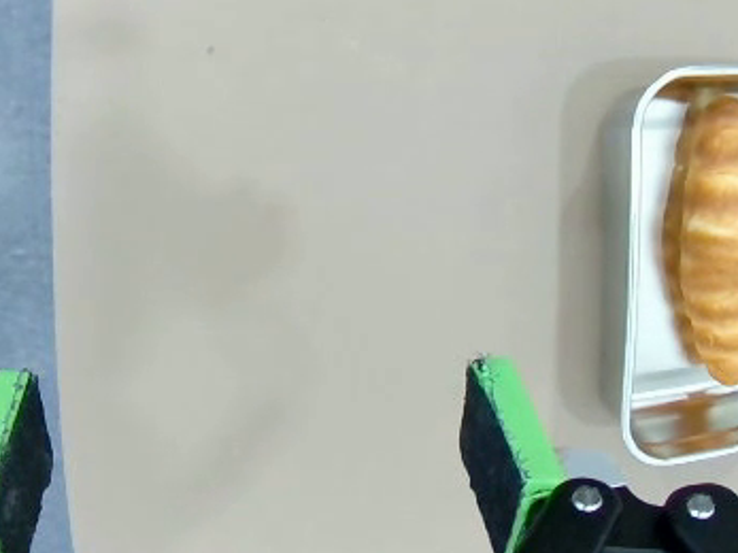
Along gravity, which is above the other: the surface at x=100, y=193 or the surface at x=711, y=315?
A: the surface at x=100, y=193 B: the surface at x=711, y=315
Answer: B
